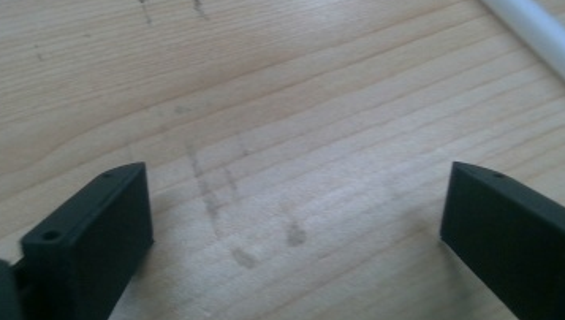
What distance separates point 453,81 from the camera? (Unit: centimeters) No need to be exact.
13 cm

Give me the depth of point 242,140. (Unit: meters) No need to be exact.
0.12 m

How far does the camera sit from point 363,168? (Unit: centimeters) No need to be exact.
12 cm

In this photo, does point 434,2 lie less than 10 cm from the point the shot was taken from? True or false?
False

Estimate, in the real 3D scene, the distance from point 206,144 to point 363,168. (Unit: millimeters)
53 mm

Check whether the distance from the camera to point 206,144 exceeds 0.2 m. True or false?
False

